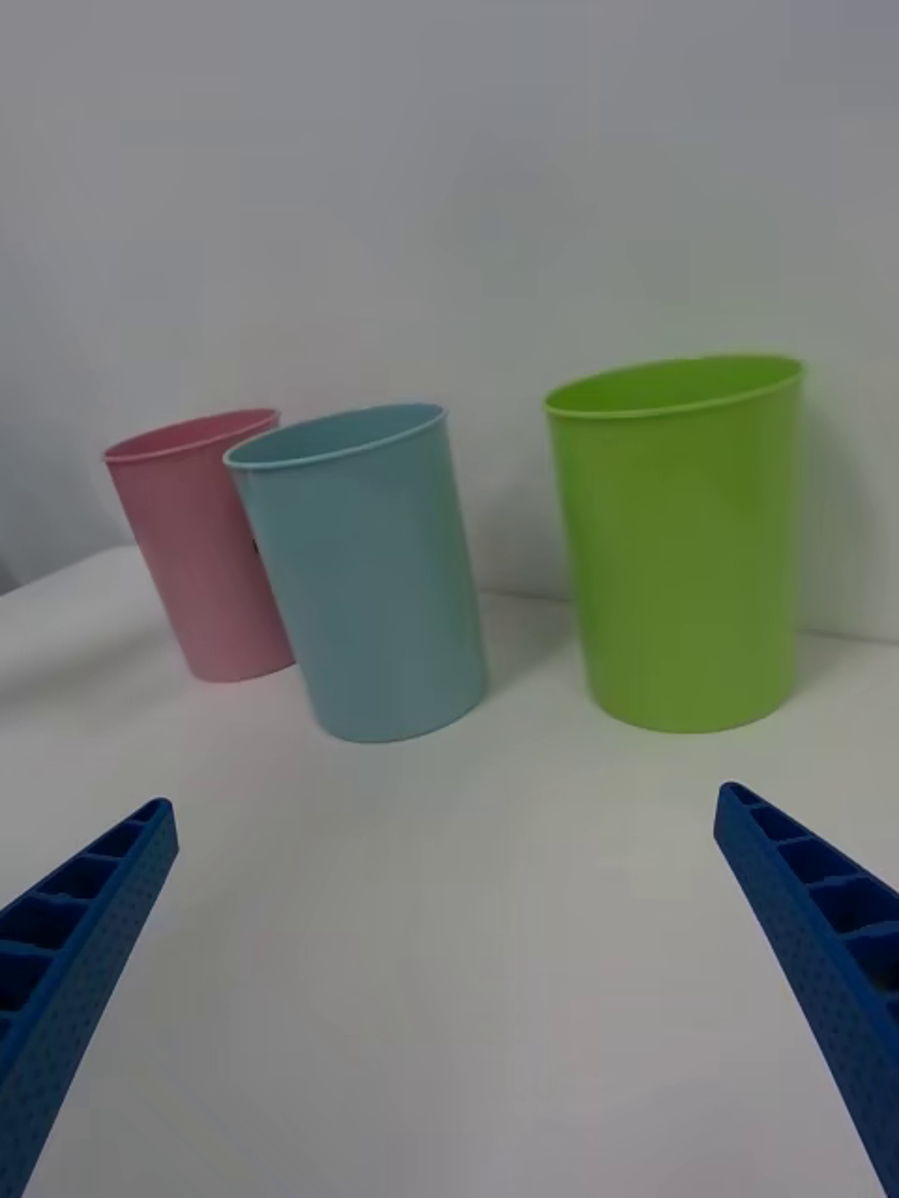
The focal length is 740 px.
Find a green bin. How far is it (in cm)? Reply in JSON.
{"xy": [684, 545], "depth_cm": 41.6}
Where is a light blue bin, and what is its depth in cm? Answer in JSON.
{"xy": [366, 571], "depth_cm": 48.8}
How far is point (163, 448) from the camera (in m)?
0.742
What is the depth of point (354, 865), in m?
0.446
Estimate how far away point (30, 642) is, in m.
0.870
